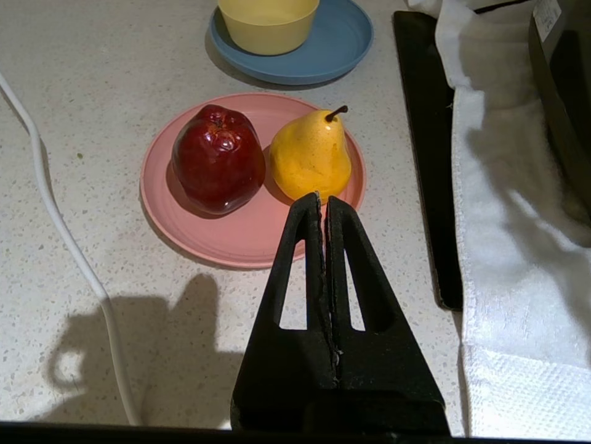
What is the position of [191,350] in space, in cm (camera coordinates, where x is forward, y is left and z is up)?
(29.3, 7.8, -9.7)

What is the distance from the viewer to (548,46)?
0.389 meters

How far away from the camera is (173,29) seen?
1.671ft

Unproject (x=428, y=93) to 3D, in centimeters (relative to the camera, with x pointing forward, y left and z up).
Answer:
(47.4, -15.6, 15.1)

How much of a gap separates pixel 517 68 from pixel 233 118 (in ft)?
1.254

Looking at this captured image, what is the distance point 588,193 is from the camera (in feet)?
1.152

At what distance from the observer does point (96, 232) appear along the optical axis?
34.0cm

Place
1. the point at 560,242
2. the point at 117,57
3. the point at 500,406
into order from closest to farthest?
the point at 500,406 → the point at 560,242 → the point at 117,57

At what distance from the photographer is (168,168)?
0.364 metres

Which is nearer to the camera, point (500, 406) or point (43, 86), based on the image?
point (500, 406)

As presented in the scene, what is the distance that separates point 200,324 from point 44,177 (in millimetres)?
213

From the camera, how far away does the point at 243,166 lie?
1.003ft

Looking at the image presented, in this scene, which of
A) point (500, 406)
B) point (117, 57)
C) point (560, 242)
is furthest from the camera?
point (117, 57)

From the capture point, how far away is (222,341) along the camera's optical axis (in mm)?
299

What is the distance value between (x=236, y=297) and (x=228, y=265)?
0.027 m

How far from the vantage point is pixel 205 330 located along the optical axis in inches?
11.92

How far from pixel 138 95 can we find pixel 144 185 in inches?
6.03

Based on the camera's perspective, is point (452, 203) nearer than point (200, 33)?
Yes

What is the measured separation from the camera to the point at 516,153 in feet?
1.374

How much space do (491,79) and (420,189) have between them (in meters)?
0.191

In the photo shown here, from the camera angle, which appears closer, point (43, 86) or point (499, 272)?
point (499, 272)

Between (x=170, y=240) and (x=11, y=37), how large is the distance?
367 millimetres

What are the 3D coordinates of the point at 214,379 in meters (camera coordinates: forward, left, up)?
(0.284, 0.059, -0.115)
